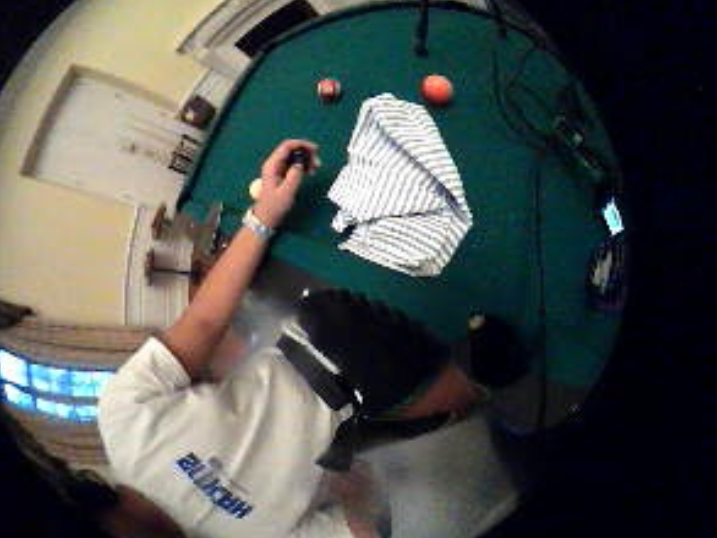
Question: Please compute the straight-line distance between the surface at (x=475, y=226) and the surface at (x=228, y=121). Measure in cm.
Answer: The vector from the surface at (x=475, y=226) to the surface at (x=228, y=121) has a length of 104.0cm.

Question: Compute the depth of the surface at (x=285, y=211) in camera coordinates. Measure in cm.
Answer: The depth of the surface at (x=285, y=211) is 29.2cm.

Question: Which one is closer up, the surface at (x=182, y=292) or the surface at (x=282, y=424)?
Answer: Weighing the surface at (x=182, y=292) against the surface at (x=282, y=424) for camera distance, the nearer is the surface at (x=282, y=424).

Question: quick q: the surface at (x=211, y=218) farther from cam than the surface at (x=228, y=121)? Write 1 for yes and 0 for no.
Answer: 0

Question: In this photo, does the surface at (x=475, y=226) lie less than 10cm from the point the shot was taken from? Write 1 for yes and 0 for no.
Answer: 0

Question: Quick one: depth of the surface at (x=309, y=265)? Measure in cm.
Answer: The surface at (x=309, y=265) has a depth from the camera of 29.5cm.

